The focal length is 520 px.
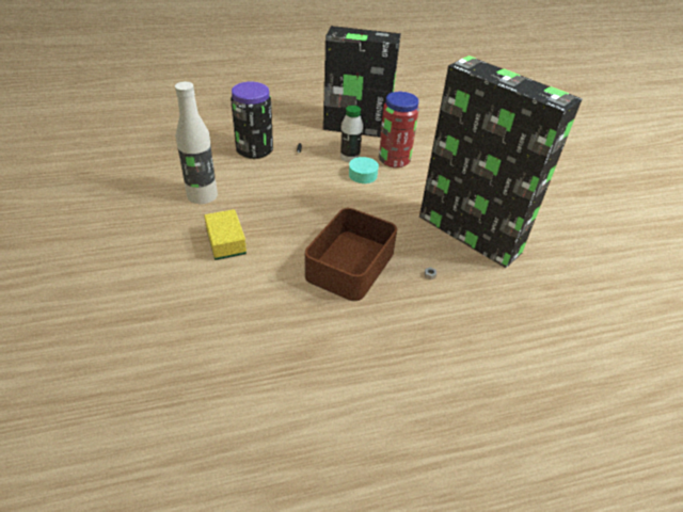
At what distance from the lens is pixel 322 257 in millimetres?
924

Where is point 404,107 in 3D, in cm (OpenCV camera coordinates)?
(12.8, -30.0, 104.8)

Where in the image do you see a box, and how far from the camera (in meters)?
[359, 76], 1.149 meters

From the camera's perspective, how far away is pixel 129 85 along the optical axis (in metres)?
1.375

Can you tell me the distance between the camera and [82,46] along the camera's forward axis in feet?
5.071

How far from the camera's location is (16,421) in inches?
26.55

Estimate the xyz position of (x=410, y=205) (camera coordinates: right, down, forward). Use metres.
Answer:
(0.140, -0.103, 1.054)

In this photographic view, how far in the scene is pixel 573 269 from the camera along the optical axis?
938mm

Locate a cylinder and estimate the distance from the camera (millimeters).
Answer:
[363, 170], 1091 millimeters

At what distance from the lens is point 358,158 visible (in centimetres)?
112.3

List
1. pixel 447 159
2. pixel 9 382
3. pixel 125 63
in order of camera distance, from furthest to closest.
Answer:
pixel 125 63
pixel 447 159
pixel 9 382

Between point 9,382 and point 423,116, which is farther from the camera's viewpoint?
point 423,116

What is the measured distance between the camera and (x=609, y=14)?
200.0cm

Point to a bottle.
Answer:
(351, 134)

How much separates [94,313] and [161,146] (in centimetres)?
49.0

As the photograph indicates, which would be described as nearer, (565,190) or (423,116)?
(565,190)

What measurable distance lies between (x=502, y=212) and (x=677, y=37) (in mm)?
1511

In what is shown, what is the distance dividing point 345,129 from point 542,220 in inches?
17.59

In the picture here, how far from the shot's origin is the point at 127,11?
177.6 cm

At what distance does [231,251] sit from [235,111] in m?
0.339
